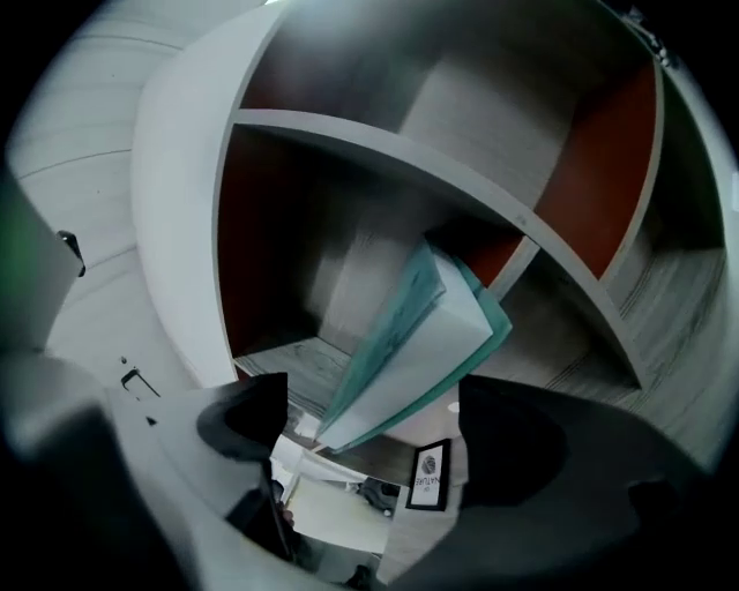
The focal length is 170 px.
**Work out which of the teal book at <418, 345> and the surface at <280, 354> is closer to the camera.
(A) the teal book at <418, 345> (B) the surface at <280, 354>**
A

